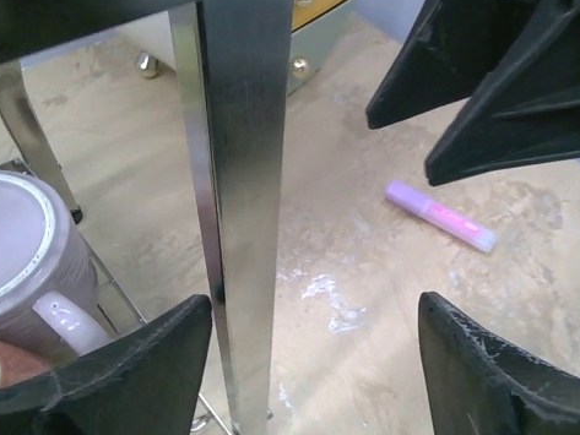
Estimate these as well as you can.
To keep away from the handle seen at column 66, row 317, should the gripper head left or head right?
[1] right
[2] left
1

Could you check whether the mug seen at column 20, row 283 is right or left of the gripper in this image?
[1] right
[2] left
2

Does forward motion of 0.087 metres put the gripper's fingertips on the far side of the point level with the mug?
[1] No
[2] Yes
2

